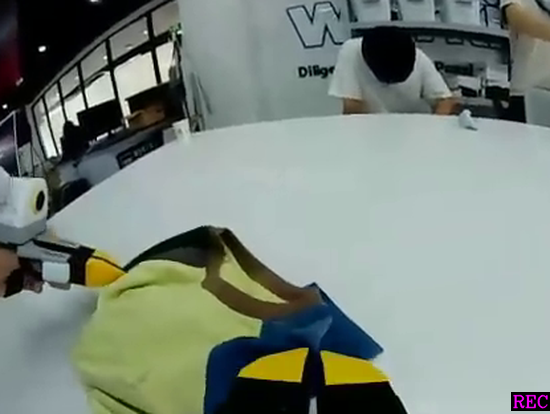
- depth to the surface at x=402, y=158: 0.51 metres
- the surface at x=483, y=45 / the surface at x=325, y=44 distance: 1.52 metres
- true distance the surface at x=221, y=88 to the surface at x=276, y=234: 2.62 metres
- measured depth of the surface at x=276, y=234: 0.35 metres
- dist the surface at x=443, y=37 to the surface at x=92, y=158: 3.31 metres
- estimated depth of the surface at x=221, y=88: 2.60 metres
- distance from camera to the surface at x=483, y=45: 1.67 metres
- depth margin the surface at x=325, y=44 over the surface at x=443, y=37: 0.58 metres
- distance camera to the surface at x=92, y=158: 2.17 metres
